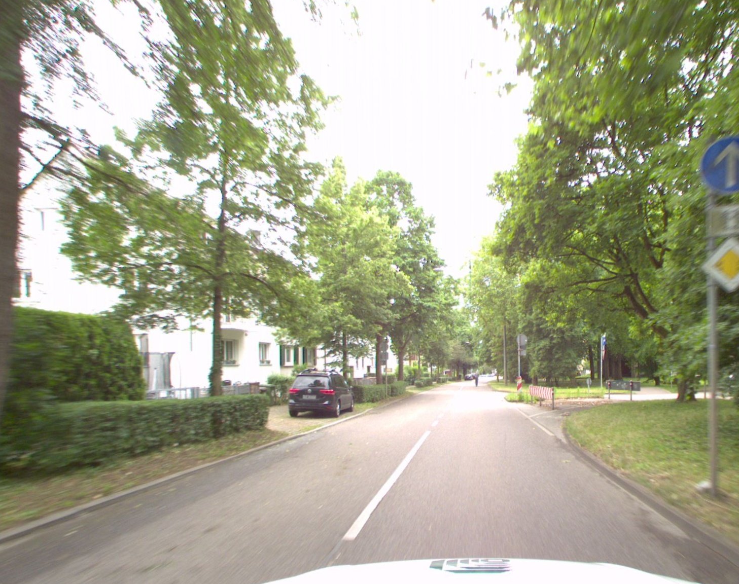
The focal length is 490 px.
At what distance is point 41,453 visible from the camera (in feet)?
23.5

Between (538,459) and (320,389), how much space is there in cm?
1112

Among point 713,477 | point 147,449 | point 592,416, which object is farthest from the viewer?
point 592,416

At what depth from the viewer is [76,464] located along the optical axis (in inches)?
287

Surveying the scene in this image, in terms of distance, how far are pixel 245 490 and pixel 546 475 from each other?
4248 mm

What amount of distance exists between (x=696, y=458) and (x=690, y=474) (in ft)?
3.91

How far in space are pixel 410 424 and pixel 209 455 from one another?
7.06 meters

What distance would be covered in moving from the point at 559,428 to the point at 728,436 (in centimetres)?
530

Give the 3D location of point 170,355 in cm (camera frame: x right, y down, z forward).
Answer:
(-734, 253, 2040)

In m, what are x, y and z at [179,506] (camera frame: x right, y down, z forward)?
(-2.22, 2.55, 6.10)

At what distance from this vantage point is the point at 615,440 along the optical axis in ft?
26.9

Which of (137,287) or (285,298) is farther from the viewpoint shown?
(285,298)

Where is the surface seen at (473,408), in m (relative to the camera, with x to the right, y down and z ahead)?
(4.63, 5.04, 20.82)

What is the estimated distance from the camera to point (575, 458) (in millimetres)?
7912

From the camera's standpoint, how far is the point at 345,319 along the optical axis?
21.0 metres

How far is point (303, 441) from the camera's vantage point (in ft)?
38.4

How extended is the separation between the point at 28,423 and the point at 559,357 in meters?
37.1

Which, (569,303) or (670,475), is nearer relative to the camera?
(670,475)

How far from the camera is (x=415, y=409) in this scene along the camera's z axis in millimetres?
21286

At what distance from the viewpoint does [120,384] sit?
14588mm

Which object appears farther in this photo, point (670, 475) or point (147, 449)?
point (147, 449)

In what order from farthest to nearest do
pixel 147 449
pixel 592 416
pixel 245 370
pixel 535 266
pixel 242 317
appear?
1. pixel 245 370
2. pixel 535 266
3. pixel 242 317
4. pixel 592 416
5. pixel 147 449

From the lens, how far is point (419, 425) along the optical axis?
14.3 metres
